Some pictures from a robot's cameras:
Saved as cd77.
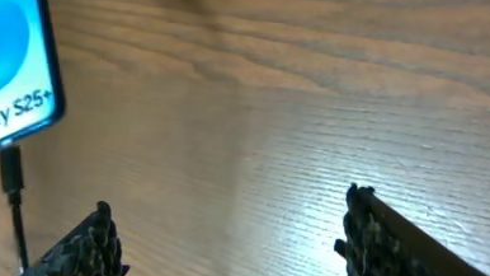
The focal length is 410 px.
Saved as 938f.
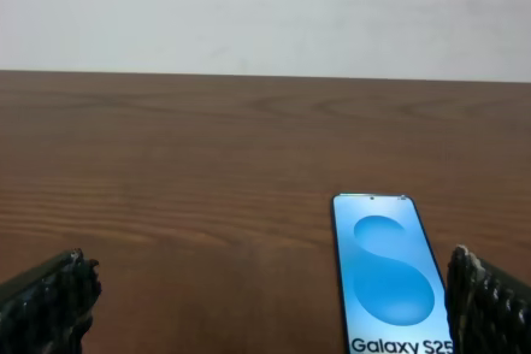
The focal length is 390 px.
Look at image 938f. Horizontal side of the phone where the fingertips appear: left
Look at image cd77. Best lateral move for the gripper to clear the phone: right.
